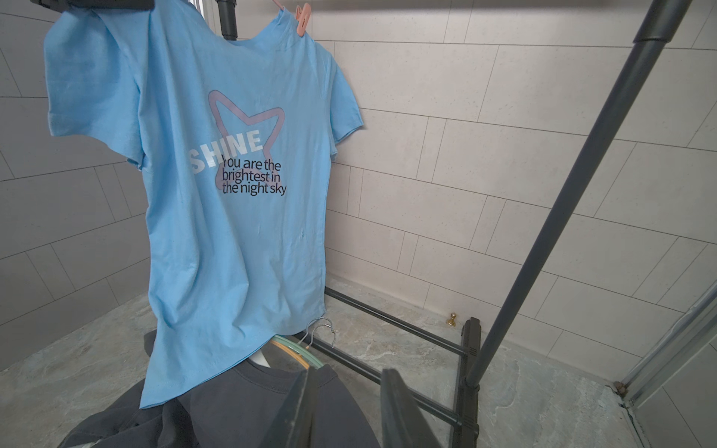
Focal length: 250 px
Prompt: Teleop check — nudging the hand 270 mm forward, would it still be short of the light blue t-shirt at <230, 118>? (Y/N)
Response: Y

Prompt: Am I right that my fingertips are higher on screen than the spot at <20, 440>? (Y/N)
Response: Y

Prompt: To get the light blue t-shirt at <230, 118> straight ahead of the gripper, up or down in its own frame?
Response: Up

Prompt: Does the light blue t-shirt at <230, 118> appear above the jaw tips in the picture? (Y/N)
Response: Y

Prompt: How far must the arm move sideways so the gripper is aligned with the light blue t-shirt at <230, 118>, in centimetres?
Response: Left: 19.0 cm

